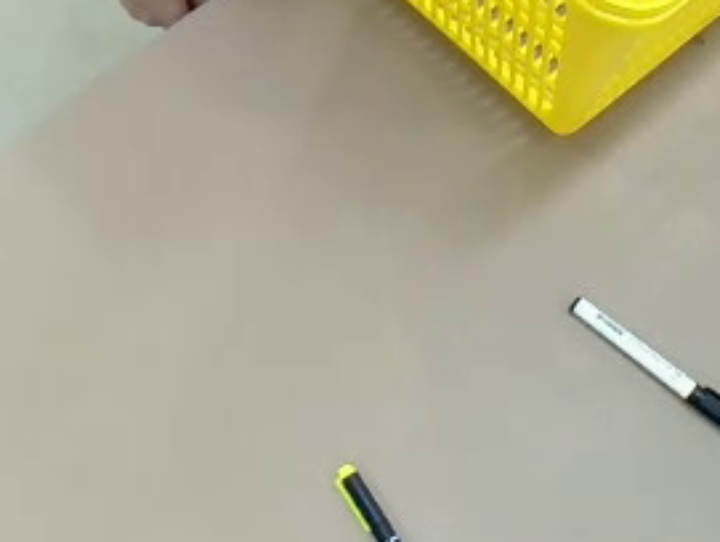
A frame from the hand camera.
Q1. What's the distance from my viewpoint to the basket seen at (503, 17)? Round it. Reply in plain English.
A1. The camera is separated from the basket seen at (503, 17) by 52 centimetres.

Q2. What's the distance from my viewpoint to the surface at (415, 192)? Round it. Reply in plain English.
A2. The camera is separated from the surface at (415, 192) by 59 centimetres.

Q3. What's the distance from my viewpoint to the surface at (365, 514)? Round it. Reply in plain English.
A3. The camera is separated from the surface at (365, 514) by 51 centimetres.

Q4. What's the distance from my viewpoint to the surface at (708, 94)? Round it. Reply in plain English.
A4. The camera is separated from the surface at (708, 94) by 61 centimetres.

